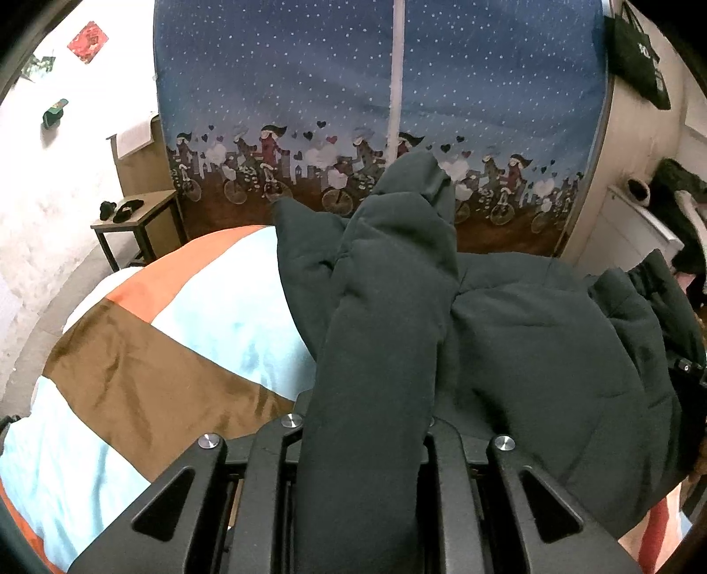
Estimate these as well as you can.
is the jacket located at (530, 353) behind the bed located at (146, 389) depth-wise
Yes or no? no
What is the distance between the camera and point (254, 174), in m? 0.726 meters
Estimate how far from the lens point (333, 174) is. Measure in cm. 71.1 centimeters
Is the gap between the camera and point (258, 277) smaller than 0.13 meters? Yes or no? no
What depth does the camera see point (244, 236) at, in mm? 352 millimeters
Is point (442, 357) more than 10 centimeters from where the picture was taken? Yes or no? yes
